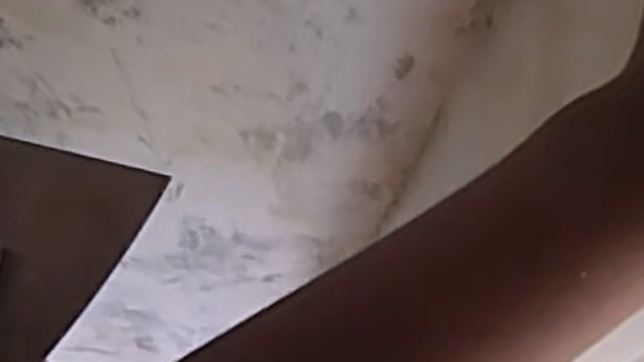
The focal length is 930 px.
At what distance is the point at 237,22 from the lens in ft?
1.952

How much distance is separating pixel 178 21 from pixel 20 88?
16.6cm

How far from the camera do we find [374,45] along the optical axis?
0.629 meters

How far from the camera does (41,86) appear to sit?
2.227ft

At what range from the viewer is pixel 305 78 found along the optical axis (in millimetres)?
667

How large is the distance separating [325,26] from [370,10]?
0.111 feet

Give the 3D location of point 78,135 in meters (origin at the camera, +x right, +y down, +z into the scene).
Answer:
(-0.202, -0.037, 0.753)

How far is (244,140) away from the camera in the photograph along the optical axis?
0.760 meters

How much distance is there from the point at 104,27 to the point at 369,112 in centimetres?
21.3

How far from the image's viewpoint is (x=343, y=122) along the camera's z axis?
724 mm

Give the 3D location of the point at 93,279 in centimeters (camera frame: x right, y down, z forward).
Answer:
(-9.7, 4.2, 38.8)

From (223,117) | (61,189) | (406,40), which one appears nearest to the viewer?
(61,189)

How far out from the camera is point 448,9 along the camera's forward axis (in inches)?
23.18

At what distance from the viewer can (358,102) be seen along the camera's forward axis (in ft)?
2.303

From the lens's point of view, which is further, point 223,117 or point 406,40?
point 223,117

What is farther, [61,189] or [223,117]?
[223,117]

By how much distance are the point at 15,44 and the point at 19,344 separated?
309mm

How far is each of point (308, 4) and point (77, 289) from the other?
26.3 cm

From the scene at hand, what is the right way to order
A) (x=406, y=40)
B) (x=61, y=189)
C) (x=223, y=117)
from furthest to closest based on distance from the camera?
(x=223, y=117) → (x=406, y=40) → (x=61, y=189)

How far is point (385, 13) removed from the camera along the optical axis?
23.17 inches

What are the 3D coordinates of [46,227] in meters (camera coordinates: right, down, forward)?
(-0.120, 0.021, 0.394)

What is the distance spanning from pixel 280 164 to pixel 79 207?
411 mm
